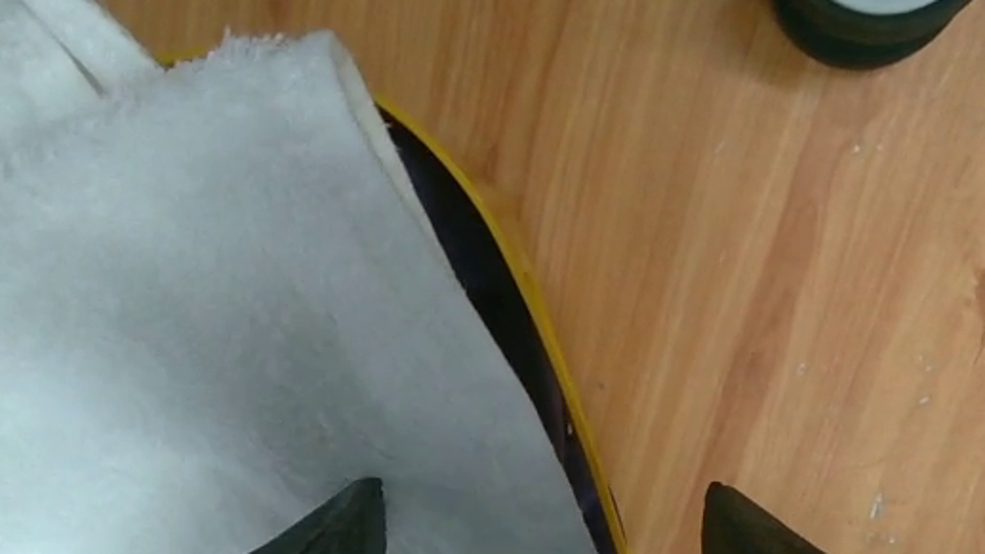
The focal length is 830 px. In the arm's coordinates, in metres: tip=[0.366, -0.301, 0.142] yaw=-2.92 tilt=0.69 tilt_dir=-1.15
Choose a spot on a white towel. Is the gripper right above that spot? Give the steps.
White towel: pixel (71, 355)
Going straight down, the gripper lands at: (542, 498)
Gap right in the picture ≈ -0.076 m
Gap up in the picture ≈ 0.026 m
Picture right, in the arm's axes = (cos(yaw), sin(yaw)) = (cos(-2.92), sin(-2.92)) = (-0.976, -0.220)
Picture up, in the arm's axes = (-sin(yaw), cos(yaw)) = (0.220, -0.976)
Move = gap right × picture right + gap up × picture up = -0.076 × (-0.976, -0.220) + 0.026 × (0.220, -0.976) = (0.080, -0.009) m
Goal = tip + move = (0.366, -0.301) + (0.080, -0.009) = (0.446, -0.310) m
Distance to move = √(0.080² + (-0.009)²) = 0.081 m
Lined up (within 0.02 m)? 0.081 ≥ 0.02, so no
